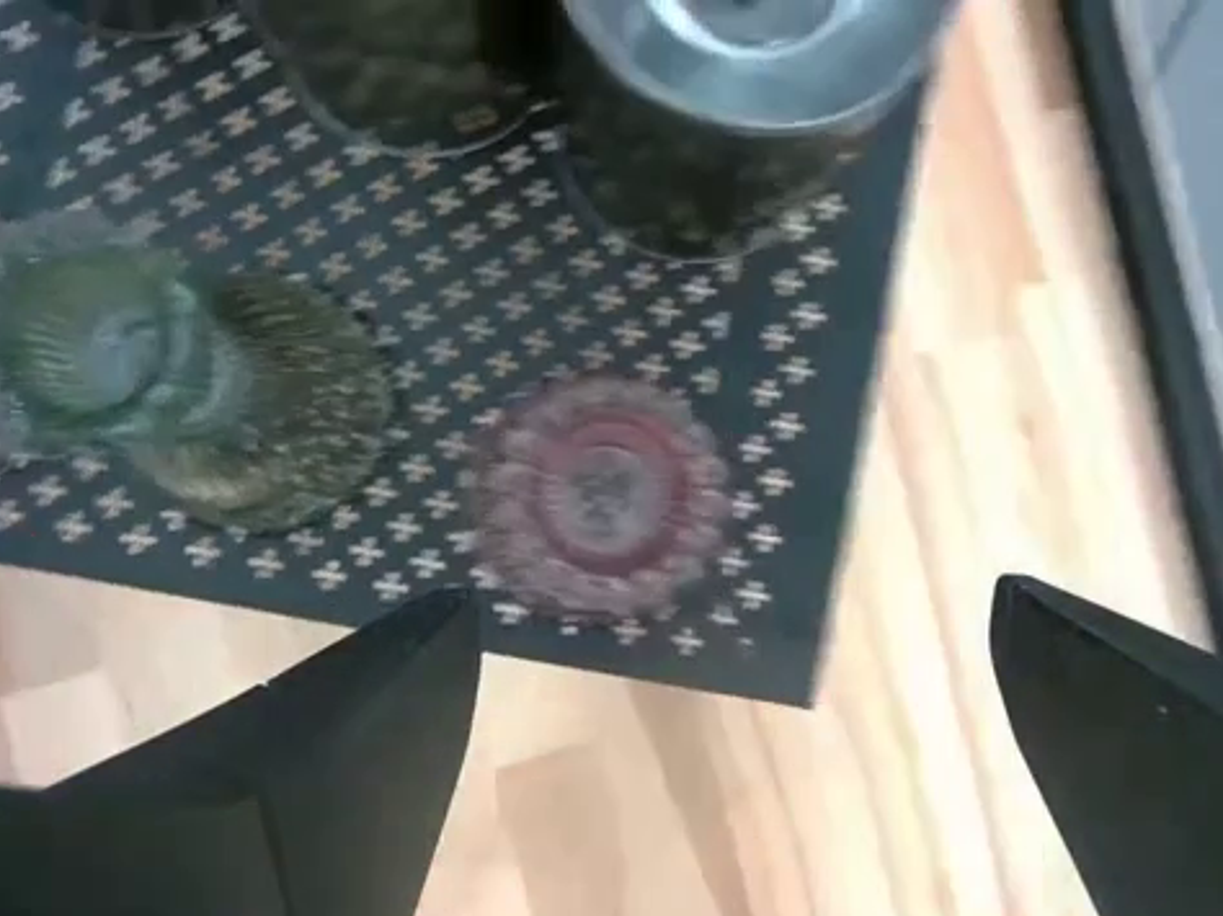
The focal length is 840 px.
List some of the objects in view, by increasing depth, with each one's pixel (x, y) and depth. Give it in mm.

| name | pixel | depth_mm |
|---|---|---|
| dark glass cup | [695, 127] | 149 |
| dark glass cup | [398, 76] | 184 |

